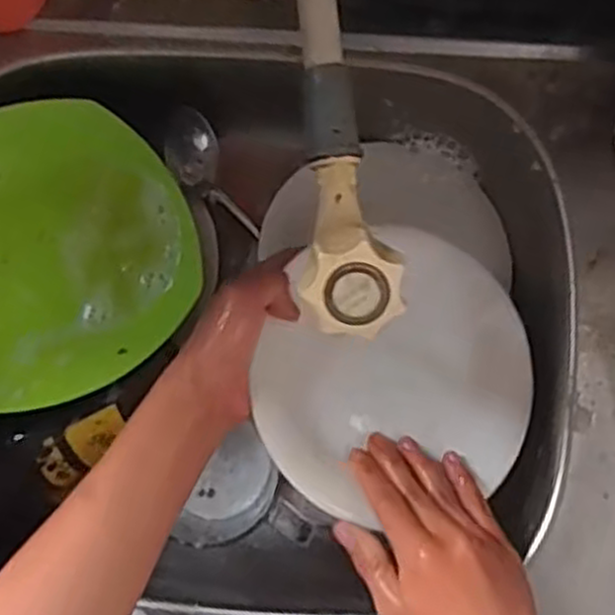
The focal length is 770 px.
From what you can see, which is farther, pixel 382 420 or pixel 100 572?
pixel 382 420

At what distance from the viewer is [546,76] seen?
539mm

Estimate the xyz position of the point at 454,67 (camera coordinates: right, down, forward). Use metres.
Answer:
(0.107, -0.175, 0.545)

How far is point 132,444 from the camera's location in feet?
1.43

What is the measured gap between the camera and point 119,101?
573 millimetres

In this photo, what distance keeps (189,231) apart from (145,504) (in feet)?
0.73

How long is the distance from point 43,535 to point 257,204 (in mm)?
325

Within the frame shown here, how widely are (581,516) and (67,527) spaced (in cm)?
31.0

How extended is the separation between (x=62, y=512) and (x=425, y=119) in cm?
39.6

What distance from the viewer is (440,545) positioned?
449 mm

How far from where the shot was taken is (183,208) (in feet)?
1.91

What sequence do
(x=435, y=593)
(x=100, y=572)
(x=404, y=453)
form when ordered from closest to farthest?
(x=100, y=572)
(x=435, y=593)
(x=404, y=453)

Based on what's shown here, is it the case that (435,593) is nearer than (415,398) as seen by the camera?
Yes

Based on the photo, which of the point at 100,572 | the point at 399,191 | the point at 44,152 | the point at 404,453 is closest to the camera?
the point at 100,572

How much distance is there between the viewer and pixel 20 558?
0.39 metres

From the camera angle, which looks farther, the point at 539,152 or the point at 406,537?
the point at 539,152

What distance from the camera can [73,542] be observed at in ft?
1.30

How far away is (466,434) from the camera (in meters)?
0.53

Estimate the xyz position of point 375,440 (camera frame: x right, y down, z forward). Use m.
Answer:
(0.044, 0.085, 0.512)

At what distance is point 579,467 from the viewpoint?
1.648 feet

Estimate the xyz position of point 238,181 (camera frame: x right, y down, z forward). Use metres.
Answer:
(-0.057, -0.105, 0.629)

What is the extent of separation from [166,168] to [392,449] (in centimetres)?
26.6

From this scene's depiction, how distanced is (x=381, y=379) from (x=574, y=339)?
13.1 centimetres
